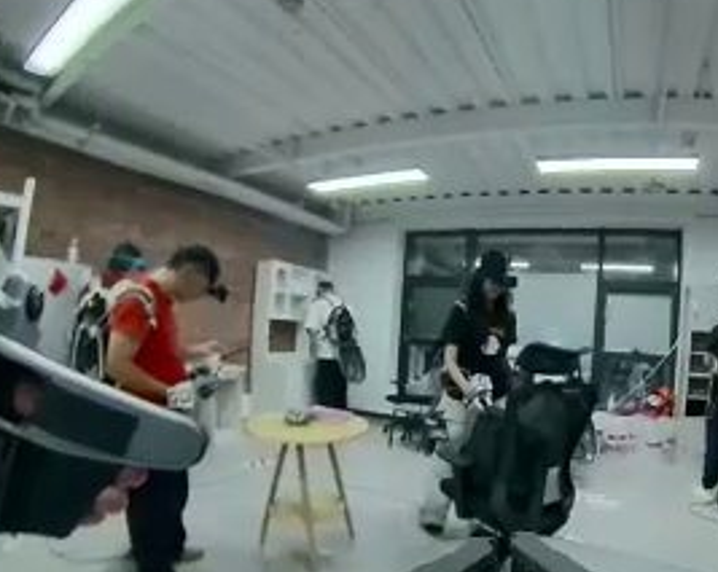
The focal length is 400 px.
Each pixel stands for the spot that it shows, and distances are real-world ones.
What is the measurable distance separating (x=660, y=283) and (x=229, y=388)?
4657mm

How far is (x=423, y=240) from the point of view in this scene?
5218 millimetres

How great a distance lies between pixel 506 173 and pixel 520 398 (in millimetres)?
3114

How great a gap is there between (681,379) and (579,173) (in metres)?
2.299

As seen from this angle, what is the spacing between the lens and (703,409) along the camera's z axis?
270.8 centimetres

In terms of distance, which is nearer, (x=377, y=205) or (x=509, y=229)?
(x=509, y=229)

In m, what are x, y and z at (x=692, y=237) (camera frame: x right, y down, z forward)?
(3.357, -0.624, 3.270)

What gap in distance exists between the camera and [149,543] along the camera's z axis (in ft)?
4.934

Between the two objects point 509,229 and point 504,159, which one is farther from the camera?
point 509,229

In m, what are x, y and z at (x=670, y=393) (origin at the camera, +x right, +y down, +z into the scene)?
(3.064, 1.038, 3.141)

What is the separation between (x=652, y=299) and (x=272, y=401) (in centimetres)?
441.6

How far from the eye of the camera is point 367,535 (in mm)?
2044

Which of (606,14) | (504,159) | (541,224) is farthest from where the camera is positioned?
(541,224)

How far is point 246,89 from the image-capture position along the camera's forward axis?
3032 mm

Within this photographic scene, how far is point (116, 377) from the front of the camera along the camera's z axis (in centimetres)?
150.8

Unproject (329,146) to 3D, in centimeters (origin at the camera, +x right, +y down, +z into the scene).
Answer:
(-27.9, -118.9, 354.4)

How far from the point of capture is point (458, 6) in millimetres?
1930

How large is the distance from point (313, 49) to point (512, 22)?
3.961ft

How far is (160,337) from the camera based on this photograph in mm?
1668

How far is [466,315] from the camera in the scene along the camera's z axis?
2.045 m

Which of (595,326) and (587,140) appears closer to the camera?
(587,140)

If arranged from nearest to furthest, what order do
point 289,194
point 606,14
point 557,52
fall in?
1. point 606,14
2. point 557,52
3. point 289,194

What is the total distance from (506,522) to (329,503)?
0.944 meters
